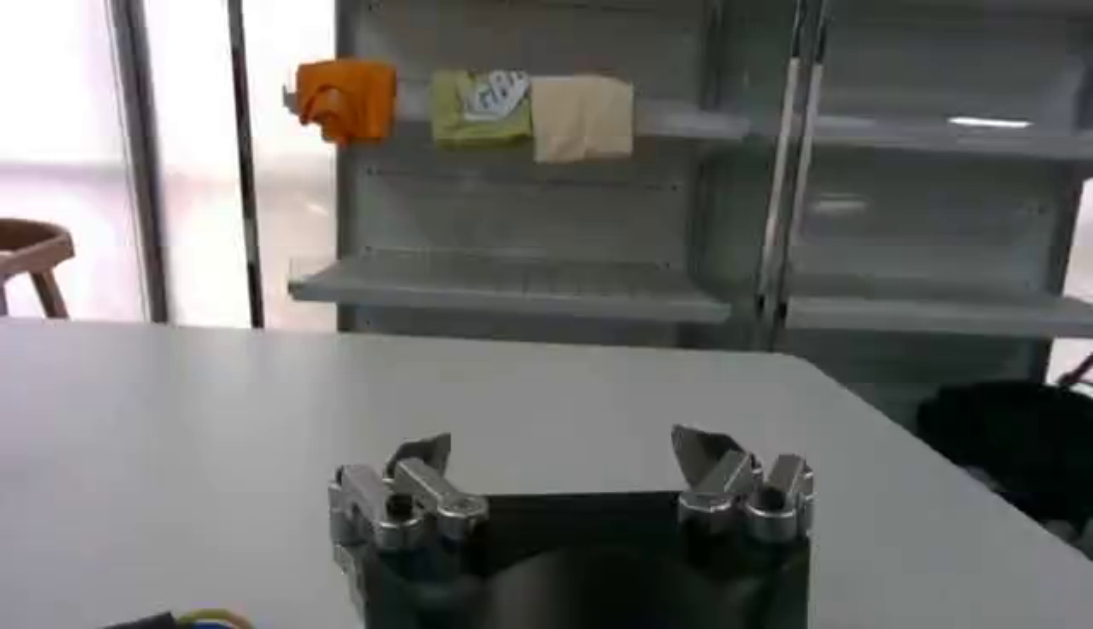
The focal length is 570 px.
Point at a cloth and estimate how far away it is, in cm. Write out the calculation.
Pixel: (347, 88)
Edge pixels: (296, 102), (393, 102)
Apparent span = 393 − 296 = 97 px
Real span ≈ 18.7 cm
Depth = focal length × real span ÷ apparent span = 570 × 18.7 ÷ 97 = 109.9 cm
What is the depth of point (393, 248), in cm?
149.6
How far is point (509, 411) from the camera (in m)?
0.45
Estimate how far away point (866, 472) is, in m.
0.38
